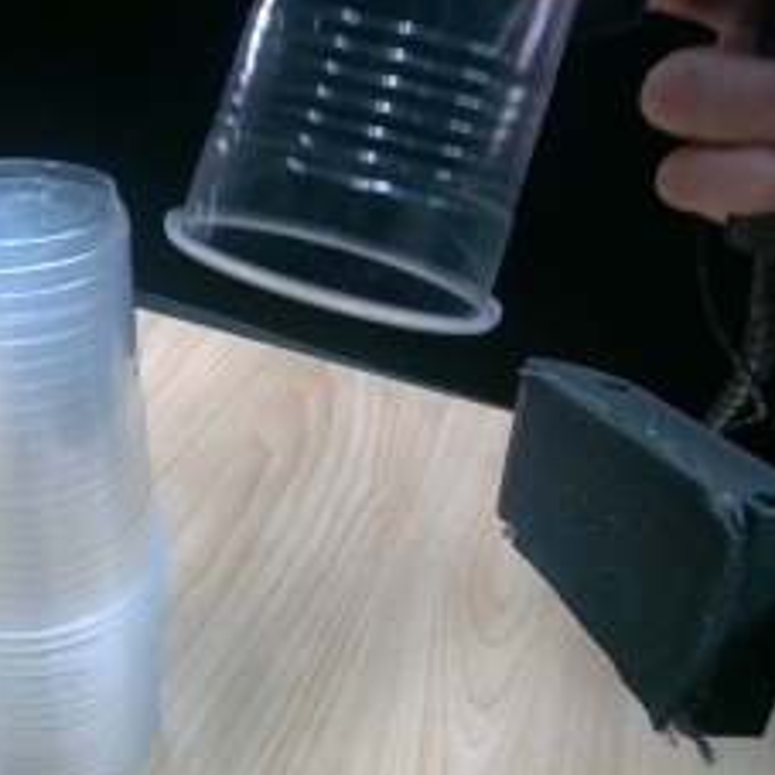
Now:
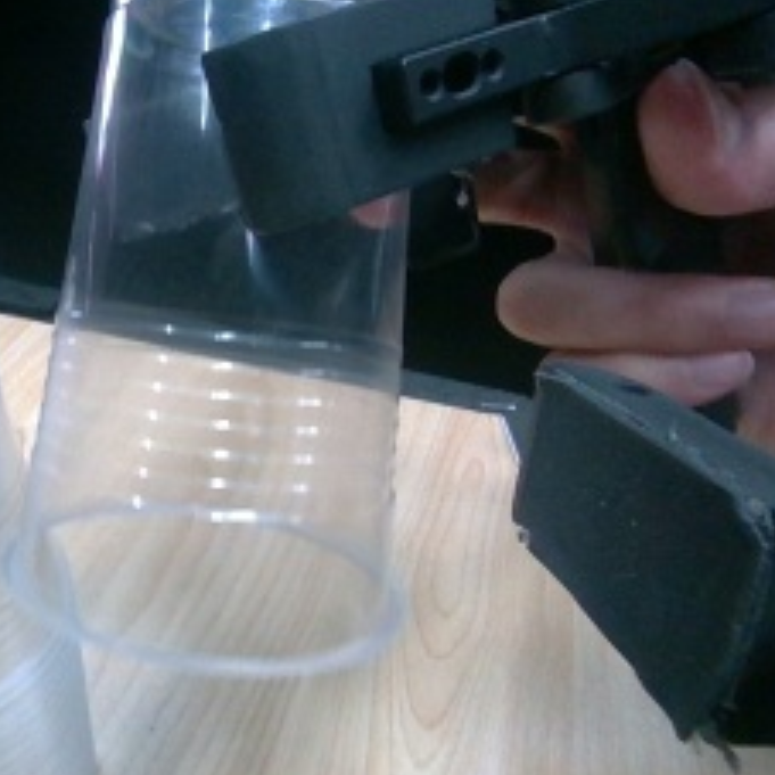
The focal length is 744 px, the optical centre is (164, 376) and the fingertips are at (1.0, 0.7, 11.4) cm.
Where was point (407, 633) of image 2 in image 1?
[463, 620]
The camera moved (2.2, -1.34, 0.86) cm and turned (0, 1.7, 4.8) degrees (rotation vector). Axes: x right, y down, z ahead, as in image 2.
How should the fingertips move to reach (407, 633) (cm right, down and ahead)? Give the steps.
Same point in image 1: (463, 620)
Lens distortion: small
Without the rotation = (463, 620) rotated by (0, -1.7, -4.8) degrees = (457, 592)
Shift in x = 457 - 407 = 50 px
Pixels from centre = 457 - 164 = 293 px
Depth = (focal length * move right - pixels from centre * move ahead) / shift = (744 * 2.2 - 293 * 0.86) / 50 = (1636.8 - 251.98) / 50 = 1384.82 / 50 = 27.7 cm
Right of the camera ~ 9.2 cm
Down from the camera ~ 9.7 cm
Offset = (right, down, depth) - fingertips = (9.2, 9.7, 27.7) - (1.0, 0.7, 11.4) = (8.2, 9.0, 16.3) cm
Is that point where the fingertips would close? no
